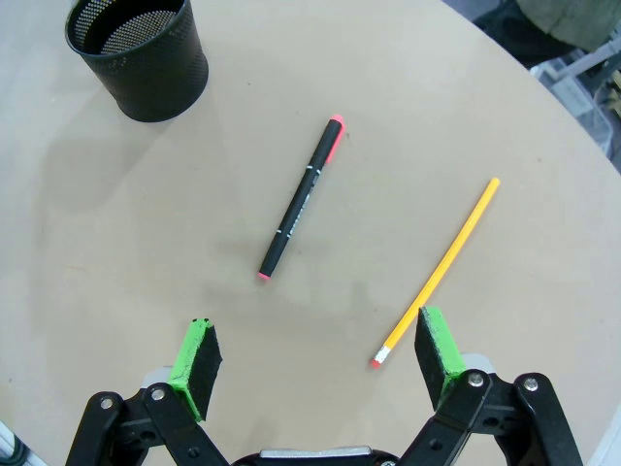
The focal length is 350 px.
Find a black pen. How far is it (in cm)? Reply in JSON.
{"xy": [302, 199], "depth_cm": 24.5}
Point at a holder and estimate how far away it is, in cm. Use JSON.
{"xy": [141, 53], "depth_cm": 15.8}
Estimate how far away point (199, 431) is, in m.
0.075
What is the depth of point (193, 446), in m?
0.071
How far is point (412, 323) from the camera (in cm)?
25.7
